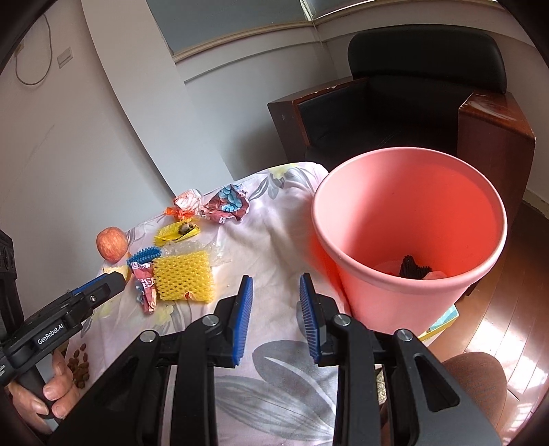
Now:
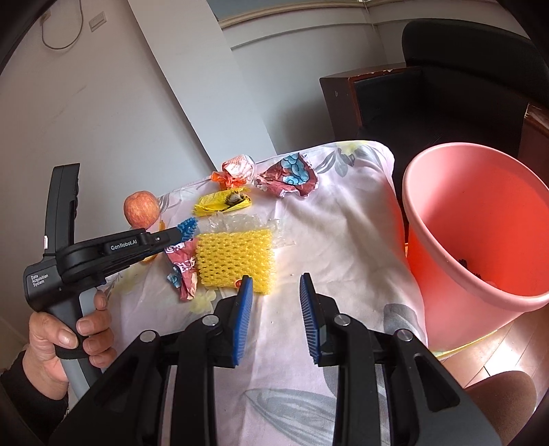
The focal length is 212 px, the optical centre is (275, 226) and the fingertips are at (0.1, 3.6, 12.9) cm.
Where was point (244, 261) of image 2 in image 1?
[189, 277]
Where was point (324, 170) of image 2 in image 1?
[258, 195]
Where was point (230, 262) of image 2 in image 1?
[179, 279]
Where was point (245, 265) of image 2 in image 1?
[190, 280]
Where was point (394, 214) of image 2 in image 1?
[311, 226]
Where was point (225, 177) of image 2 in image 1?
[177, 210]
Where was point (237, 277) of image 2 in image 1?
[186, 290]
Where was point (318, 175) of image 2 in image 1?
[252, 201]
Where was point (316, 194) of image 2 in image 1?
[249, 217]
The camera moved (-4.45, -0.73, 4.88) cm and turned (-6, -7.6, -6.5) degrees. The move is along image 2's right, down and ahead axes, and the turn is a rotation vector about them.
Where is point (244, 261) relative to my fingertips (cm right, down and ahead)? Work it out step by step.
Match in image 1: (189, 277)
Lens distortion: too large to triangulate
Depth by eye ≈ 19.1 cm
Right of the camera = (x − centre x) × depth ÷ focal length = (244 − 275) × 19.1 ÷ 212 = -2.8 cm
Down from the camera = (y − centre y) × depth ÷ focal length = (261 − 226) × 19.1 ÷ 212 = 3.2 cm
From the fingertips = (right, down, depth) − fingertips = (-2.8, 3.2, 19.1) − (0.1, 3.6, 12.9) = (-2.9, -0.4, 6.2) cm
Between the fingers? no
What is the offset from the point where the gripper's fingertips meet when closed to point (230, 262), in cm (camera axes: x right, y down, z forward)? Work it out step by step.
Match in image 1: (179, 279)
Lens distortion: too large to triangulate
Depth by eye ≈ 19.7 cm
Right of the camera ≈ -4.3 cm
Down from the camera ≈ 3.5 cm
From the fingertips = (right, down, depth) − fingertips = (-4.3, 3.5, 19.7) − (0.1, 3.6, 12.9) = (-4.4, -0.1, 6.8) cm
Between the fingers? no
